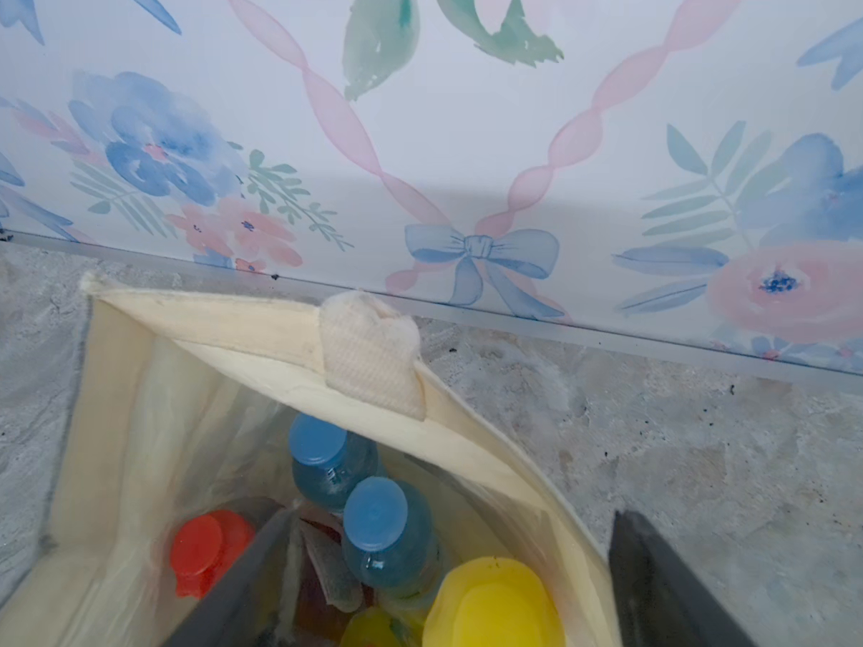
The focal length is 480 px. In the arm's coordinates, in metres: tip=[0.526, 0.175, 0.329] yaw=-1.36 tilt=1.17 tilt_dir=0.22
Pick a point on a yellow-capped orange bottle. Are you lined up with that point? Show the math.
Yellow-capped orange bottle: pixel (493, 622)
Going straight down, the gripper lands at: (475, 602)
Error right in the picture ≈ 0.006 m
Error up in the picture ≈ -0.004 m
Picture right, in the arm's axes = (cos(yaw), sin(yaw)) = (cos(-1.36), sin(-1.36)) = (0.209, -0.978)
Picture up, in the arm's axes = (-sin(yaw), cos(yaw)) = (0.978, 0.209)
Move = error right × picture right + error up × picture up = 0.006 × (0.209, -0.978) + (-0.004) × (0.978, 0.209) = (-0.003, -0.007) m
Target = tip + move = (0.526, 0.175) + (-0.003, -0.007) = (0.523, 0.168) m
Distance to move = √((-0.003)² + (-0.007)²) = 0.008 m
Lined up (within 0.02 m)? 0.008 < 0.02, so yes
